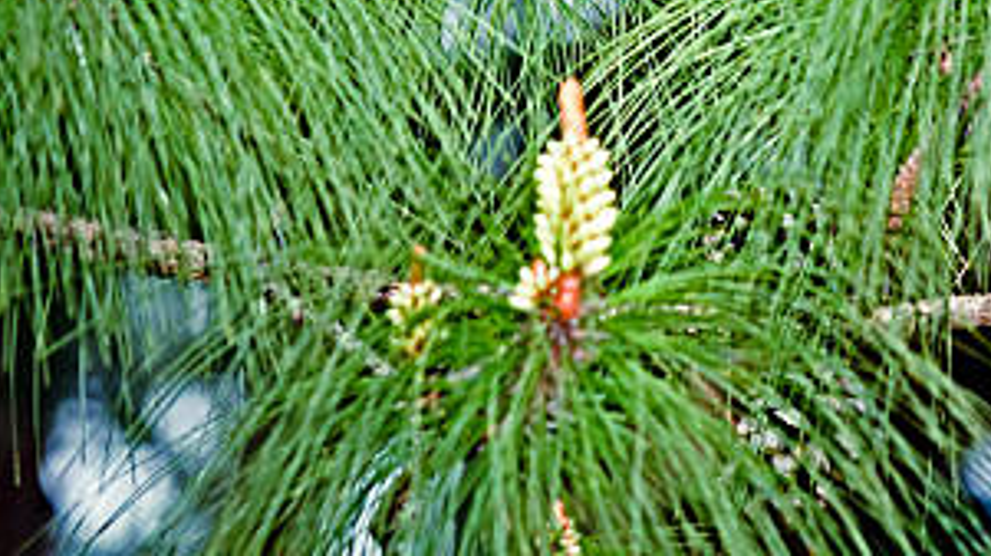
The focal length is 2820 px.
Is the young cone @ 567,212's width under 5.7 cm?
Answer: Yes.
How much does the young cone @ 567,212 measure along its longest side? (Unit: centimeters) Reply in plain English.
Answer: Looks like 8.5 cm.
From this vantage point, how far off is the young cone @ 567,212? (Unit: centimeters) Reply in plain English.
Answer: It's 102.0 cm away.
